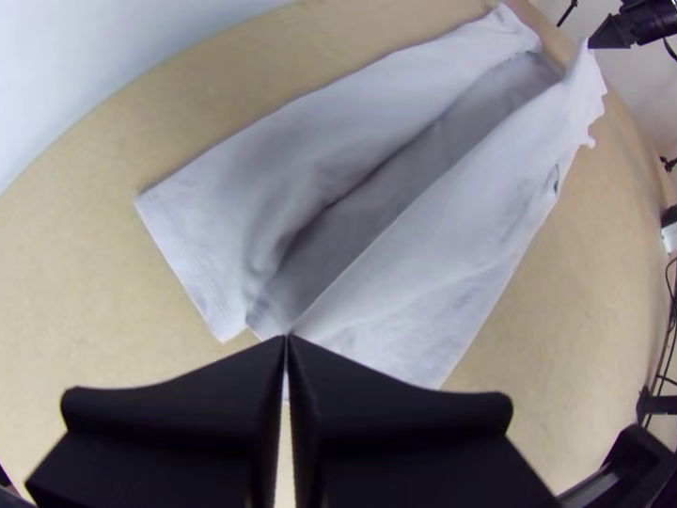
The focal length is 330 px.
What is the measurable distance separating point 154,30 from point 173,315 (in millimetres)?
287

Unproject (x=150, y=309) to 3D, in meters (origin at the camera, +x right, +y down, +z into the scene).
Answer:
(-0.135, 0.041, 0.206)

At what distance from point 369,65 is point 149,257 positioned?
0.290 metres

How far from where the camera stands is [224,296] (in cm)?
21.8

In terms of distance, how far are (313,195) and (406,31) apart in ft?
0.936

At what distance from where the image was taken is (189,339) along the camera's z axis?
20.6 centimetres

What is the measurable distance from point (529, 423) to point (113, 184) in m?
0.437

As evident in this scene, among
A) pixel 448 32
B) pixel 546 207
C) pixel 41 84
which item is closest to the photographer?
pixel 41 84

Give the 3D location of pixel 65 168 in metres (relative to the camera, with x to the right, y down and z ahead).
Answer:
(-0.250, -0.083, 0.216)

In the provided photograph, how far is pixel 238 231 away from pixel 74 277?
0.472 feet

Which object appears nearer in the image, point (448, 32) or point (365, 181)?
point (365, 181)

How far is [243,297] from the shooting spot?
21.9 centimetres

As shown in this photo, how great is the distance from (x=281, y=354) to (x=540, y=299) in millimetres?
289

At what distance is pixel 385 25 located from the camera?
341 millimetres

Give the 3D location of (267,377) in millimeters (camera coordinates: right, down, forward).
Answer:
(-14, 25, 61)

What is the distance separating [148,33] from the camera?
0.760 feet

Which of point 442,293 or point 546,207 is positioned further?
point 546,207

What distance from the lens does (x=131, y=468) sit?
0.102 feet

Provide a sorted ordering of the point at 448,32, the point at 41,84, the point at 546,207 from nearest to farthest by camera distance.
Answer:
the point at 41,84, the point at 546,207, the point at 448,32

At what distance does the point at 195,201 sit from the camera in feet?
0.756

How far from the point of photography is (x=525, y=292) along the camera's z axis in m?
0.271

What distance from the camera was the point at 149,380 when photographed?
0.628 ft

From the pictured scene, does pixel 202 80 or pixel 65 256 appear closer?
pixel 65 256
